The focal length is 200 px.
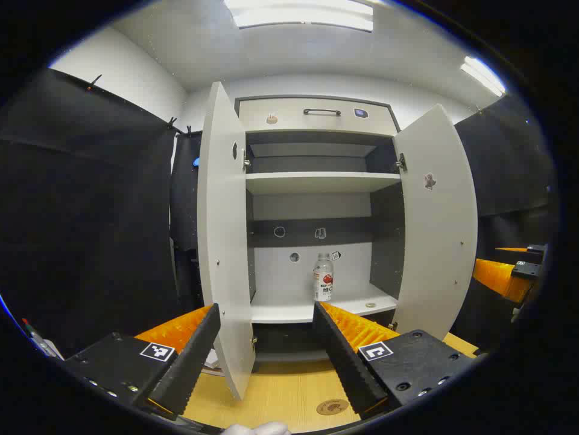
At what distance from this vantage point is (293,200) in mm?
723

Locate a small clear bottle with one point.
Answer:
(322,277)

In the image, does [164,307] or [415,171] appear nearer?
[415,171]

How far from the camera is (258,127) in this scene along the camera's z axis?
1.582 feet

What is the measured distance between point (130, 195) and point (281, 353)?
3.173 feet

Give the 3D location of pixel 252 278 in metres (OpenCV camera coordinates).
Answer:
(-0.121, 0.233, 0.606)

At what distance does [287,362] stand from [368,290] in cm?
41.3

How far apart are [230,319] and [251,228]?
41.7cm

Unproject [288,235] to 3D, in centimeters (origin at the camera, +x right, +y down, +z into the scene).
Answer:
(-0.3, 7.8, 71.5)

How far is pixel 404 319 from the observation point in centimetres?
41.3

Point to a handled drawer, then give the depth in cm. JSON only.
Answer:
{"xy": [321, 112], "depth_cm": 49.2}

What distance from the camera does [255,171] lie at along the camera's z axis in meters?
0.706

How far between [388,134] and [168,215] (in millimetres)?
1142

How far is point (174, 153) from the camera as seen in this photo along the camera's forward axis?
98.5 cm

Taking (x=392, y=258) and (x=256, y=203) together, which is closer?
(x=392, y=258)

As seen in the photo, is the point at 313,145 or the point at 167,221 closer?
the point at 313,145

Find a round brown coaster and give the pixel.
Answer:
(332,406)

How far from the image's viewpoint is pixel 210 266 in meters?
0.217

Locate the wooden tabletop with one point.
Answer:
[280,393]

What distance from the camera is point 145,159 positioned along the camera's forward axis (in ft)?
2.404

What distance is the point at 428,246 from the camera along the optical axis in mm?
383

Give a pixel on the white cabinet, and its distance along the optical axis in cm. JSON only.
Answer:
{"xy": [316, 182], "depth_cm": 55.3}
